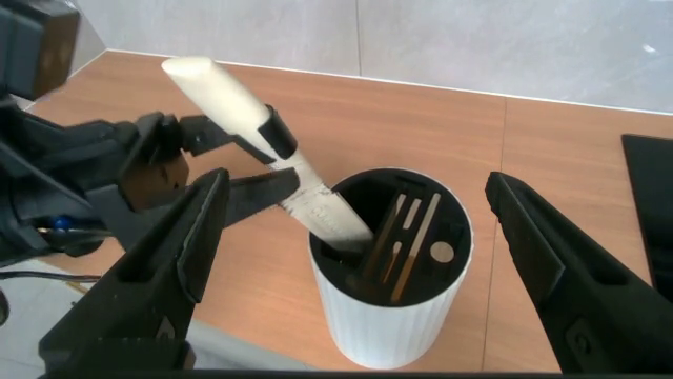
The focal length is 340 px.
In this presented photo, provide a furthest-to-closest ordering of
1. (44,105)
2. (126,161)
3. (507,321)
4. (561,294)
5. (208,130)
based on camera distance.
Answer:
(44,105)
(507,321)
(208,130)
(126,161)
(561,294)

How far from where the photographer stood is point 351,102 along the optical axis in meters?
0.755

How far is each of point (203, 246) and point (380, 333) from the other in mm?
260

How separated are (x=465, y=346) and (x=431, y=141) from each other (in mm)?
383

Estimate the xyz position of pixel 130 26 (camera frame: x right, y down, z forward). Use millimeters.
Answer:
(-549, -446, 917)

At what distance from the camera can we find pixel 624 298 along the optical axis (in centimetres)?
7.1

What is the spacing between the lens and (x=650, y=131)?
23.63 inches

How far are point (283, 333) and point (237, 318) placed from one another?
0.233 ft

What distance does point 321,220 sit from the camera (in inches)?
11.04

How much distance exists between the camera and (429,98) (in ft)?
2.373

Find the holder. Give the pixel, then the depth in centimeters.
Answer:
(389, 305), 27.8 centimeters

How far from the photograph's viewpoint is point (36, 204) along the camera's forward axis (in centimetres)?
19.8

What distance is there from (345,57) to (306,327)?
561 mm

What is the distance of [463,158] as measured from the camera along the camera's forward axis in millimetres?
632

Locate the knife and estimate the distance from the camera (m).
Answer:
(227, 95), 0.187 m

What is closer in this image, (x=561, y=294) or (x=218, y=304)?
(x=561, y=294)

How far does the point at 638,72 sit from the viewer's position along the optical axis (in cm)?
56.5

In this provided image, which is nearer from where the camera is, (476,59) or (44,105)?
(476,59)

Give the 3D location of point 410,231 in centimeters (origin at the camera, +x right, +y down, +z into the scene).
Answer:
(7.0, 3.6, 31.2)
